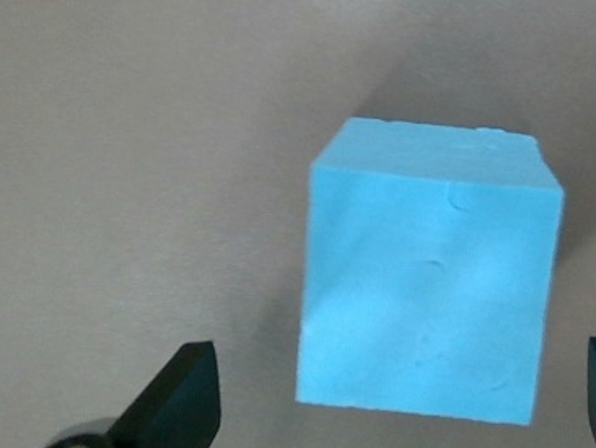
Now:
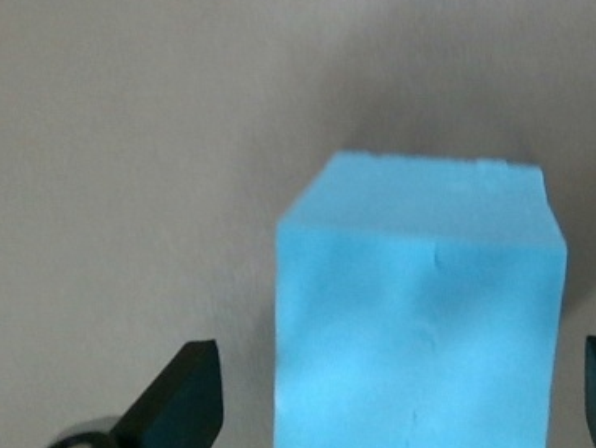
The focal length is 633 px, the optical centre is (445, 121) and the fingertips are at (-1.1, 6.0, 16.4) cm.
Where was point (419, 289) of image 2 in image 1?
[432, 226]
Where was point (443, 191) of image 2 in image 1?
[451, 148]
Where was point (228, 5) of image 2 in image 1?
out of view
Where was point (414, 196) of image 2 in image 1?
[424, 152]
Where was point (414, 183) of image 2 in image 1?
[422, 143]
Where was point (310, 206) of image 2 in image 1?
[334, 155]
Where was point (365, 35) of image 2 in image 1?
[380, 11]
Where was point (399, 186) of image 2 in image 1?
[410, 145]
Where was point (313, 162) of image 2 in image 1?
[328, 125]
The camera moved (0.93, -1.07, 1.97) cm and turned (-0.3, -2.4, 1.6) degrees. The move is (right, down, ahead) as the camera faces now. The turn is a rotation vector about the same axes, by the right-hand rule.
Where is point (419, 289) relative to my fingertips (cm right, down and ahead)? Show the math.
Same point in image 1: (432, 226)
Lens distortion: small
Corrected for the turn = (432, 226) rotated by (0.3, 2.4, -1.6) degrees = (461, 223)
Disparity in y = 223 − 289 = -66 px
Pixels from centre = 223 − 121 = 102 px
Depth = (focal length × move down − pixels from centre × move ahead) ÷ disparity = (633 × (-1.07) − 102 × 1.97) ÷ (-66) = (-677.31 − 200.94) ÷ (-66) = -878.25 ÷ (-66) = 13.3 cm
Right of the camera = (x − centre x) × depth ÷ focal length = (419 − 445) × 13.3 ÷ 633 = -0.5 cm
Down from the camera = (y − centre y) × depth ÷ focal length = (289 − 121) × 13.3 ÷ 633 = 3.5 cm
From the fingertips = (right, down, depth) − fingertips = (-0.5, 3.5, 13.3) − (-1.1, 6.0, 16.4) = (0.6, -2.5, -3.1) cm
If I closed now, would that point be between the fingertips? no
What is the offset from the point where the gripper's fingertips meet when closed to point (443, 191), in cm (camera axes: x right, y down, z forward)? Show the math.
Same point in image 1: (451, 148)
Lens distortion: small
Corrected for the turn = (451, 148) rotated by (0.3, 2.4, -1.6) degrees = (478, 144)
Disparity in y = 144 − 191 = -47 px
Pixels from centre = 144 − 121 = 23 px
Depth = (focal length × move down − pixels from centre × move ahead) ÷ disparity = (633 × (-1.07) − 23 × 1.97) ÷ (-47) = (-677.31 − 45.31) ÷ (-47) = -722.62 ÷ (-47) = 15.4 cm
Right of the camera = (x − centre x) × depth ÷ focal length = (443 − 445) × 15.4 ÷ 633 = 0.0 cm
Down from the camera = (y − centre y) × depth ÷ focal length = (191 − 121) × 15.4 ÷ 633 = 1.7 cm
From the fingertips = (right, down, depth) − fingertips = (0.0, 1.7, 15.4) − (-1.1, 6.0, 16.4) = (1.1, -4.3, -1.0) cm
If I closed now, would that point be between the fingertips? no
